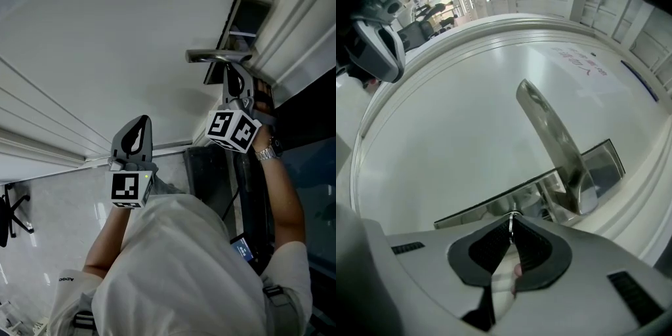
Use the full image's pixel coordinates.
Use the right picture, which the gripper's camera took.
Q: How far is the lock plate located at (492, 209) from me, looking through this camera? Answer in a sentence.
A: The lock plate located at (492, 209) lies at roughly 12.4 centimetres from the camera.
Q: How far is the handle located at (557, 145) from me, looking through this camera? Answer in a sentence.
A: The handle located at (557, 145) lies at roughly 6.7 centimetres from the camera.
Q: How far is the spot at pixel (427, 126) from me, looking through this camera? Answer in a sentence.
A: The spot at pixel (427, 126) lies at roughly 18.0 centimetres from the camera.
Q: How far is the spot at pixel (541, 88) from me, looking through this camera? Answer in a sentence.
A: The spot at pixel (541, 88) lies at roughly 15.1 centimetres from the camera.
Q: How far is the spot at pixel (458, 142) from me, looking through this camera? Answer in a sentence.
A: The spot at pixel (458, 142) lies at roughly 15.7 centimetres from the camera.
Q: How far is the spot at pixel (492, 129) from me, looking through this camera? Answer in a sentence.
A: The spot at pixel (492, 129) lies at roughly 15.1 centimetres from the camera.
